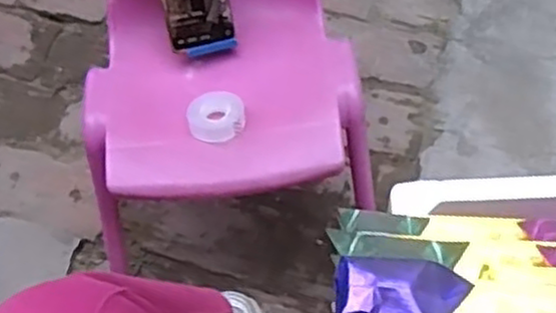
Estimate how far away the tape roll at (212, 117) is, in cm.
76.4
